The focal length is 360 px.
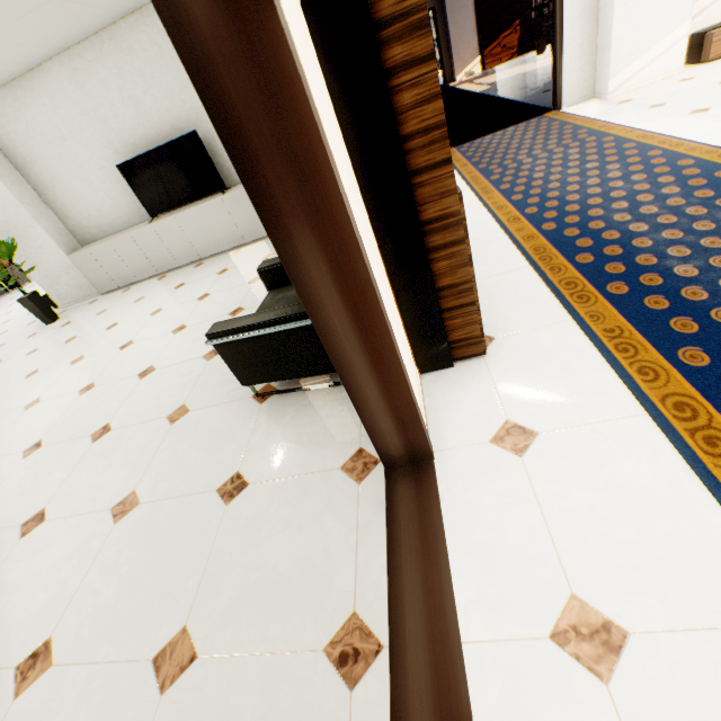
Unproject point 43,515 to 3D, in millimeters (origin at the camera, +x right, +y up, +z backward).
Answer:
(-2086, -1019, -2371)

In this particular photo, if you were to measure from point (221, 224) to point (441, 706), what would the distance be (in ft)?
20.2

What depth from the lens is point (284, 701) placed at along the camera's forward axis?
121 cm

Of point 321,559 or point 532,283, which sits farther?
point 532,283

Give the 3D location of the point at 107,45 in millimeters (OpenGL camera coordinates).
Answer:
(-3365, 4190, -4797)

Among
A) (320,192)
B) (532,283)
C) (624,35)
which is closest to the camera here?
(320,192)

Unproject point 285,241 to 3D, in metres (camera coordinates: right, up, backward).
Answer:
(-0.22, 0.36, -1.08)

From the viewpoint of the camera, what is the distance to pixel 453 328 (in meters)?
2.01

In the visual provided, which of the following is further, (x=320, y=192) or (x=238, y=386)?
(x=238, y=386)

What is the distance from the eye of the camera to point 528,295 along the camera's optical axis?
2438 mm

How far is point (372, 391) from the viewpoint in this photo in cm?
145

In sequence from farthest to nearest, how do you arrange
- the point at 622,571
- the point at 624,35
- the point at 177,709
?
the point at 624,35 > the point at 177,709 > the point at 622,571

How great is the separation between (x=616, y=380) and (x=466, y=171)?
426 cm

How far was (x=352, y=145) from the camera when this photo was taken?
145 cm

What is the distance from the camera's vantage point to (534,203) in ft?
11.5

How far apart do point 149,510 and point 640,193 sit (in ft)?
14.0

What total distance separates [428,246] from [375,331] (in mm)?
689

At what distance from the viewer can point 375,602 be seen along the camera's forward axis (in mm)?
1341

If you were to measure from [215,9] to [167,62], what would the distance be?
5758 millimetres

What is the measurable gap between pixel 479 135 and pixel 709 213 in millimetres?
4916

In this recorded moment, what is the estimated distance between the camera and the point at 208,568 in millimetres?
1675

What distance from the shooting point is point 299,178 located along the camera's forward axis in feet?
3.18

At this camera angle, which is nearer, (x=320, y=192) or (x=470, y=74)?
(x=320, y=192)
